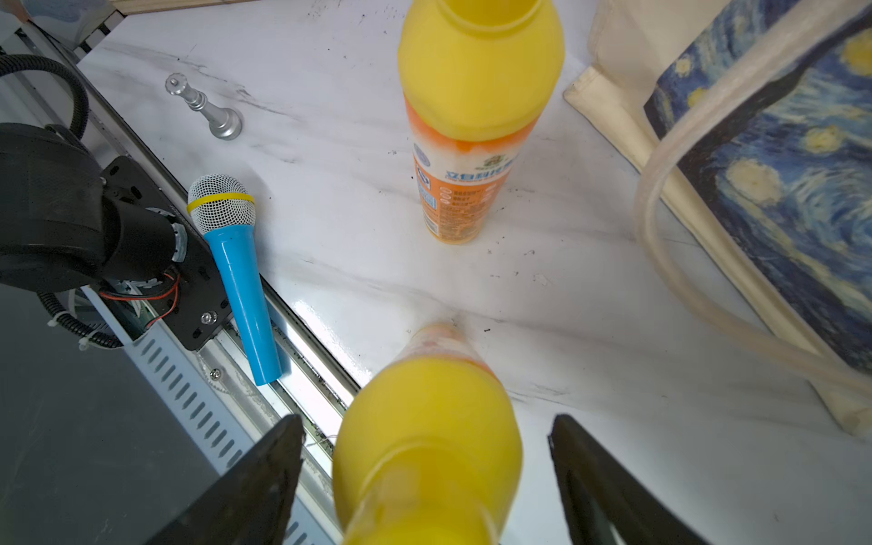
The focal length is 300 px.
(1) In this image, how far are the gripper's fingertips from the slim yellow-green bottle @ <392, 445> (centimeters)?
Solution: Looks like 3.0 centimeters.
